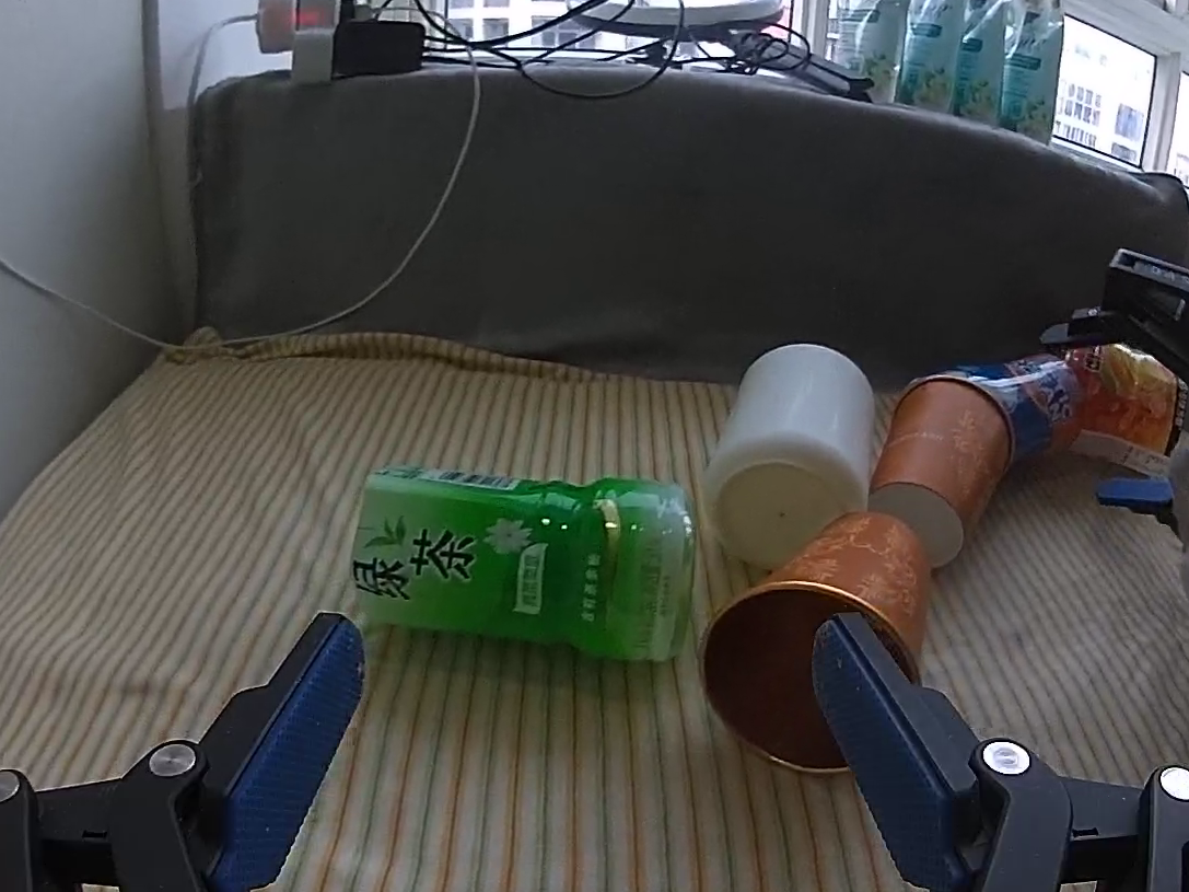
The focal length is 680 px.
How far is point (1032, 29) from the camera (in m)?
0.496
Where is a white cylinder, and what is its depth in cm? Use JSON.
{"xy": [788, 451], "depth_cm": 25.8}
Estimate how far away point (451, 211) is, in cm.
43.8
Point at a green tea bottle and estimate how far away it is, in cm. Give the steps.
Pixel: (524, 560)
Edge pixels: (352, 551), (691, 573)
Size in the image = sqrt((691 - 352)**2 + (573 - 551)**2) = 340 px
Actual size ~ 11.6 cm
Depth = focal length * actual size / size in the image = 680 * 11.6 / 340 = 23.2 cm
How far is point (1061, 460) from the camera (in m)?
0.376
